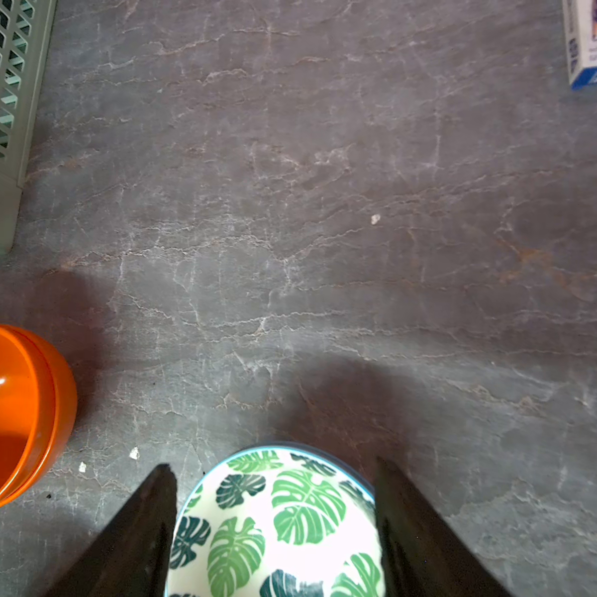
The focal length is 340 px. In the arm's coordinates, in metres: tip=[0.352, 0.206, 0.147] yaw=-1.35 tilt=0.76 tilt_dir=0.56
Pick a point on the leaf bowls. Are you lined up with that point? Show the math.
Leaf bowls: pixel (288, 523)
Spot straight below the gripper: (314, 442)
Error right in the image ≈ -0.023 m
Error up in the image ≈ -0.049 m
Image right, in the arm's axes = (cos(yaw), sin(yaw)) = (cos(-1.35), sin(-1.35)) = (0.219, -0.976)
Image up, in the arm's axes = (-sin(yaw), cos(yaw)) = (0.976, 0.219)
Move = error right × image right + error up × image up = -0.023 × (0.219, -0.976) + (-0.049) × (0.976, 0.219) = (-0.053, 0.012) m
New position = tip + move = (0.352, 0.206) + (-0.053, 0.012) = (0.299, 0.218) m
Length of the move = √((-0.053)² + 0.012²) = 0.054 m
Lined up (within 0.02 m)? 0.054 ≥ 0.02, so no
